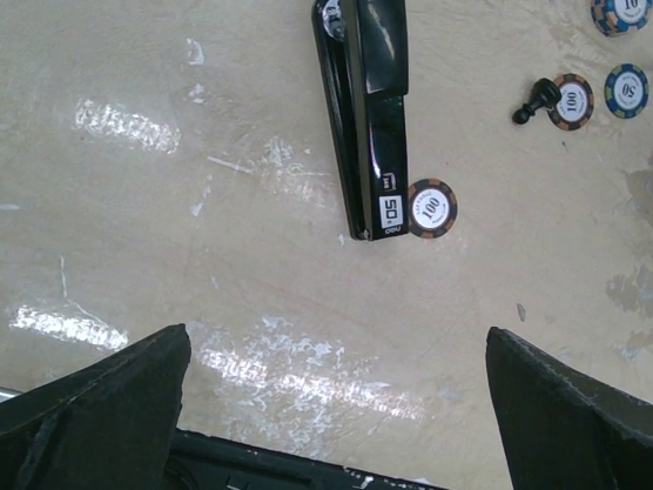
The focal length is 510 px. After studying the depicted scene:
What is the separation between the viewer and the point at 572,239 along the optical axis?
36.3 cm

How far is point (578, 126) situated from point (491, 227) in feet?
0.324

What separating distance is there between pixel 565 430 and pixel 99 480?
0.088 meters

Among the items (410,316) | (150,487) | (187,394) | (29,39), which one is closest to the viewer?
(150,487)

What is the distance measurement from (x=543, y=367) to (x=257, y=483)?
0.264 meters

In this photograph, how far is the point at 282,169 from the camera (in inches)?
12.20

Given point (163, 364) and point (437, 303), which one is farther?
point (437, 303)

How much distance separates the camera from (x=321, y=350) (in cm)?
32.7

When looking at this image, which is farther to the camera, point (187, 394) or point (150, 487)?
point (187, 394)

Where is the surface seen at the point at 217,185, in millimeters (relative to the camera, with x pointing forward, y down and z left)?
(302, -35, 63)

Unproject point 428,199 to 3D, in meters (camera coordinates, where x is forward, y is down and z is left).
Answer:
(0.330, -0.030, -0.068)

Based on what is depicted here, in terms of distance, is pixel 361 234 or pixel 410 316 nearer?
pixel 361 234

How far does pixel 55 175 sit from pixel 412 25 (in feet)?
0.749

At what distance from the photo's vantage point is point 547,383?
9.7 cm

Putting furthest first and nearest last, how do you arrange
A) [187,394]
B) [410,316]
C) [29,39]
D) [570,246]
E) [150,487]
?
[570,246] → [410,316] → [187,394] → [29,39] → [150,487]

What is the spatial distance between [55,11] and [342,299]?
22.5 centimetres

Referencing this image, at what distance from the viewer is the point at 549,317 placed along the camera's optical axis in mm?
366

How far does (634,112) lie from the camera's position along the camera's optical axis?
14.23 inches

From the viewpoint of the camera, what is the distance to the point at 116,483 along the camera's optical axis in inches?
4.12

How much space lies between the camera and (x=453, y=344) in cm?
34.9

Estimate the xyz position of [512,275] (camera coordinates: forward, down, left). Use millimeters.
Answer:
(354, 22, -135)

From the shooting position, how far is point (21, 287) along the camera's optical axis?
284 mm

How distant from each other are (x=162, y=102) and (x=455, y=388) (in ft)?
0.871
